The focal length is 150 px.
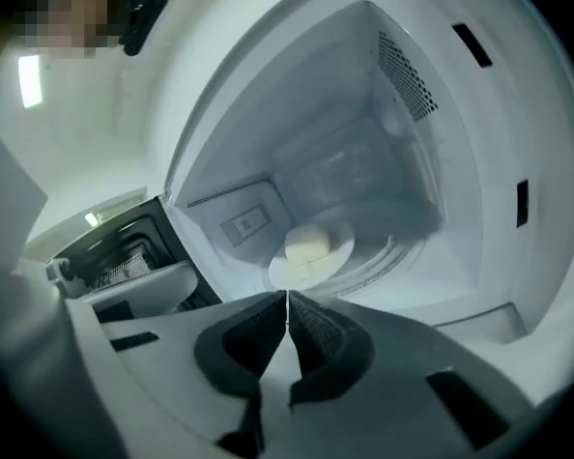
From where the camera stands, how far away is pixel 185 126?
0.312ft

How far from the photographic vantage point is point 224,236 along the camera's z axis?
0.852 ft

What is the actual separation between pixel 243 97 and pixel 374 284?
0.172 m

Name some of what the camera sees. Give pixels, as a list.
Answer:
- white plate [338,247]

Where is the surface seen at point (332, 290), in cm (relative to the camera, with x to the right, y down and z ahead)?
(4.4, 5.9, 13.1)

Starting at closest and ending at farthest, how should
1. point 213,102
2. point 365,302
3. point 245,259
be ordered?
point 213,102
point 365,302
point 245,259

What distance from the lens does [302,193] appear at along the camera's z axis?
364 millimetres

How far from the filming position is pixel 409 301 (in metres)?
0.081

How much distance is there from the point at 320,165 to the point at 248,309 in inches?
12.52

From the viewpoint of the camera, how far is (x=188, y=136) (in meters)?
0.102

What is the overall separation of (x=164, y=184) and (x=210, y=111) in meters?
0.144

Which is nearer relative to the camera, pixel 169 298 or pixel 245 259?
pixel 169 298

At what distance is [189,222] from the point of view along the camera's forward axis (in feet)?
0.645

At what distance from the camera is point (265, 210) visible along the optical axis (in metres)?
0.363

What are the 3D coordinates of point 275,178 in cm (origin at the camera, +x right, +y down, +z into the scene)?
(-3.0, -13.5, 36.9)

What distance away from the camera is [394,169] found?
22.8 centimetres

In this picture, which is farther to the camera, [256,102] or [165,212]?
[165,212]
